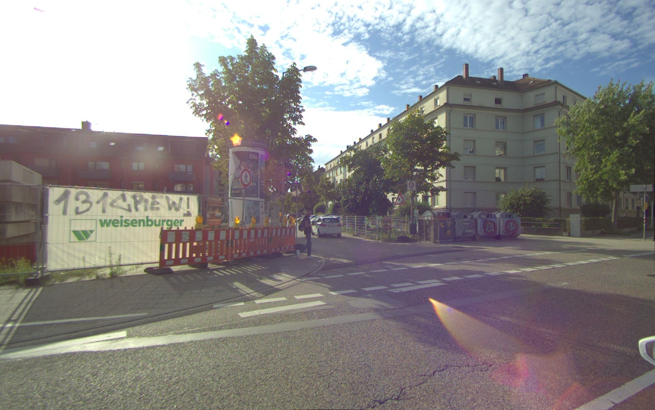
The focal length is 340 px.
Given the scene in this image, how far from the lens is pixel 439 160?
21.1 m

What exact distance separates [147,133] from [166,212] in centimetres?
5287

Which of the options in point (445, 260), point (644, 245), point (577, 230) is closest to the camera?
point (445, 260)

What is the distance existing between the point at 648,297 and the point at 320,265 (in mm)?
6965

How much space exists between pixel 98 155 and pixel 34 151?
23.5 ft

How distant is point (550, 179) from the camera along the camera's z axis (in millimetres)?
39027

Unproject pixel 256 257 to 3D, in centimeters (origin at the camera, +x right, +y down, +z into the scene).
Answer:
(-250, 162, 1138)

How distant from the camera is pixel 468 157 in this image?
40048 mm

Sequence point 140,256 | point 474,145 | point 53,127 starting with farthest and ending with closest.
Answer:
point 53,127
point 474,145
point 140,256

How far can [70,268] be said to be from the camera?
783 centimetres

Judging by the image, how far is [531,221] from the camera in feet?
78.6

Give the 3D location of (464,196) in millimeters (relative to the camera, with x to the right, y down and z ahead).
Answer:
(16114, -1200, 40208)

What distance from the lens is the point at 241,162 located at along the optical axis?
41.1 feet

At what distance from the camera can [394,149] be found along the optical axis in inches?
820

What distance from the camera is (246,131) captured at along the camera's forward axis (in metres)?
15.2

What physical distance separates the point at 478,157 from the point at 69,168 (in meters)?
53.6

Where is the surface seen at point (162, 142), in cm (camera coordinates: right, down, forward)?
(-2588, -956, 5199)

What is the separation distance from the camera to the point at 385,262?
32.5 feet

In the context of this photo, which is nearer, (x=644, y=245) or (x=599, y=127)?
(x=644, y=245)

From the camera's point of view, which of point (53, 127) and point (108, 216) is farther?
point (53, 127)

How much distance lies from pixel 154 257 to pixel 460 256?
9186 millimetres

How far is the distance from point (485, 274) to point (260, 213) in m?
8.29
